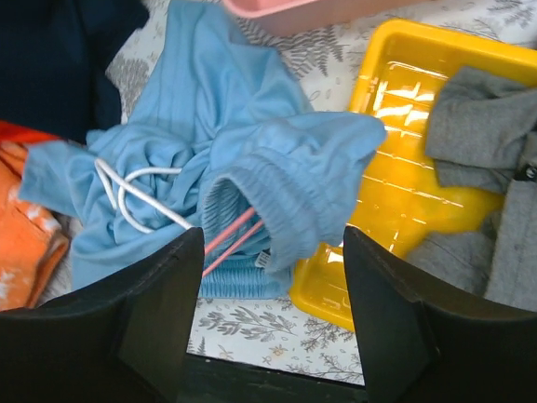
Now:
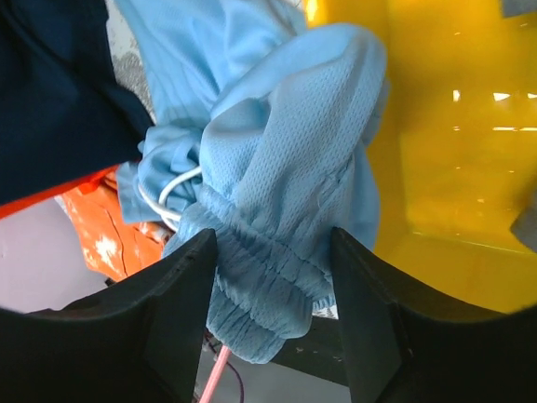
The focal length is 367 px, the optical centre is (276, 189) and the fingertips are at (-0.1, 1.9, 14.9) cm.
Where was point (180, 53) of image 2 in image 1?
[207, 84]
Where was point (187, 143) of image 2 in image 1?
[180, 146]
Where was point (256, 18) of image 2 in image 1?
[292, 93]
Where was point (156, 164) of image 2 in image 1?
[144, 148]
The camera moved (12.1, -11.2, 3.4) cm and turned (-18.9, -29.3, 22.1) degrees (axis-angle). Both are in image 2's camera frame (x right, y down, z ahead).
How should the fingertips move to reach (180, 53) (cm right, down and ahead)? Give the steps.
Same point in image 1: (207, 84)
Lens distortion: small
With the camera's turn undone = (207, 84) rotated by (18.9, 29.3, -22.1) degrees = (332, -65)
Shift in x = 332 − 180 = 152 px
Pixels from centre = 332 − 276 = 56 px
Depth = (focal length × move right − pixels from centre × move ahead) ÷ shift = (367 × 12.1 − 56 × 3.4) ÷ 152 = (4440.7 − 190.4) ÷ 152 = 4250.3 ÷ 152 = 28.0 cm
Right of the camera = (x − centre x) × depth ÷ focal length = (180 − 276) × 28.0 ÷ 367 = -7.3 cm
Down from the camera = (y − centre y) × depth ÷ focal length = (53 − 189) × 28.0 ÷ 367 = -10.4 cm
From the fingertips = (right, down, depth) − fingertips = (-7.3, -10.4, 28.0) − (-0.1, 1.9, 14.9) = (-7.2, -12.3, 13.1) cm
If I closed now, would that point be between the fingertips? no
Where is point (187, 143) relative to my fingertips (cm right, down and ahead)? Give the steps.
Same point in image 1: (180, 146)
Lens distortion: small
With the camera's turn undone = (180, 146) rotated by (18.9, 29.3, -22.1) degrees = (333, 21)
Shift in x = 333 − 187 = 146 px
Pixels from centre = 333 − 276 = 57 px
Depth = (focal length × move right − pixels from centre × move ahead) ÷ shift = (367 × 12.1 − 57 × 3.4) ÷ 146 = (4440.7 − 193.8) ÷ 146 = 4246.9 ÷ 146 = 29.1 cm
Right of the camera = (x − centre x) × depth ÷ focal length = (187 − 276) × 29.1 ÷ 367 = -7.1 cm
Down from the camera = (y − centre y) × depth ÷ focal length = (143 − 189) × 29.1 ÷ 367 = -3.6 cm
From the fingertips = (right, down, depth) − fingertips = (-7.1, -3.6, 29.1) − (-0.1, 1.9, 14.9) = (-7.0, -5.5, 14.2) cm
If I closed now, would that point be between the fingertips? no
